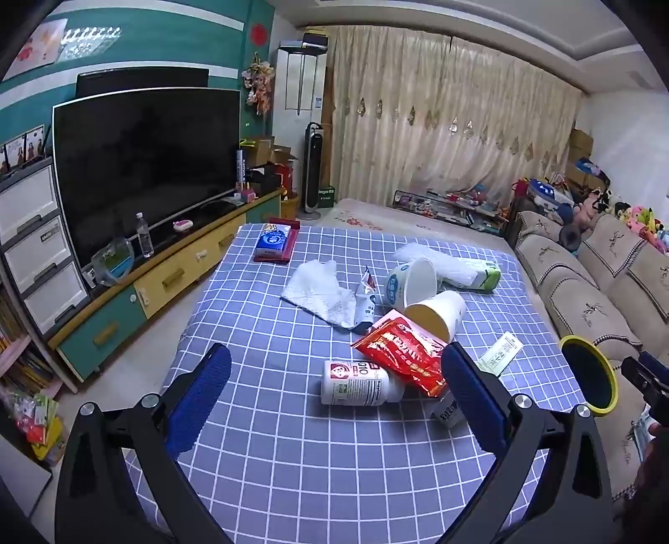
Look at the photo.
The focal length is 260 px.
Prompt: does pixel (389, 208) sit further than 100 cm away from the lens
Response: yes

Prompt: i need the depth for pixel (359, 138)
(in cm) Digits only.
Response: 257.9

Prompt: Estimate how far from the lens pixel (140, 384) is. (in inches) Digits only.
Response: 35.1

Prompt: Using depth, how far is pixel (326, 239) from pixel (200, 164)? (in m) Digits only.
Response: 1.491

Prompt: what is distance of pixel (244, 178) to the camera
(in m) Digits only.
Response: 1.847

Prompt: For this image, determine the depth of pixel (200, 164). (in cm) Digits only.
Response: 149.6

